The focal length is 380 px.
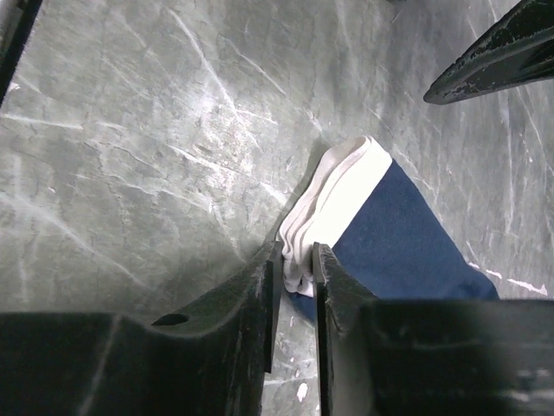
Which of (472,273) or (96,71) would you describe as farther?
(472,273)

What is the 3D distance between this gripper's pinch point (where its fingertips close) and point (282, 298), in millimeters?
24

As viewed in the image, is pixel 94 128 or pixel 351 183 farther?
pixel 351 183

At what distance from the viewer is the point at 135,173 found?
122 millimetres

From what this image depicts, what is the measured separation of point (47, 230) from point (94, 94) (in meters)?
0.041

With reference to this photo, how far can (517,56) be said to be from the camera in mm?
129

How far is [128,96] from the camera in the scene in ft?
0.391

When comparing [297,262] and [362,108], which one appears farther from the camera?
[362,108]

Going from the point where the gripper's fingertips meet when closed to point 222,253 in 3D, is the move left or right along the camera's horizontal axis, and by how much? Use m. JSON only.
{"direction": "left", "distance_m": 0.028}

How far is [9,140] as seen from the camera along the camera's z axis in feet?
0.342

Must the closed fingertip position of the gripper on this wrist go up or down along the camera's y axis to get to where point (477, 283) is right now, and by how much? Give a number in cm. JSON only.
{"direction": "down", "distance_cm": 3.2}

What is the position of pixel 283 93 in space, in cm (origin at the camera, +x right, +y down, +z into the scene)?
(0.3, -4.6, 15.1)

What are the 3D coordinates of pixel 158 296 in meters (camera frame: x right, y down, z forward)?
(-0.039, 0.030, 0.130)

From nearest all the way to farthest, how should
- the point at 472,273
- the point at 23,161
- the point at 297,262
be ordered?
the point at 23,161, the point at 297,262, the point at 472,273

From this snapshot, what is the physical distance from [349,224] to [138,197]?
0.091m

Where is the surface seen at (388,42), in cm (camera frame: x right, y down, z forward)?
(5.6, -8.3, 18.2)

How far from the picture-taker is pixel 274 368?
16.1 cm

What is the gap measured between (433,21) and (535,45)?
0.102m

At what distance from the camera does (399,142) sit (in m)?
0.194

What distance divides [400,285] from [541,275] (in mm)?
229

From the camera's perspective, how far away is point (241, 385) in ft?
0.281

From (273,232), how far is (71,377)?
0.401 ft

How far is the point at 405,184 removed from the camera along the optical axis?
7.61 inches

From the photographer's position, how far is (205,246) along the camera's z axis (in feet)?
0.453

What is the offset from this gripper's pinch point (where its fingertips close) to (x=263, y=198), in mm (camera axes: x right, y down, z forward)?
(-13, -22, 1)

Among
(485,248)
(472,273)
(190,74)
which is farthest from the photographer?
(485,248)

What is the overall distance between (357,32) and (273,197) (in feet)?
0.287
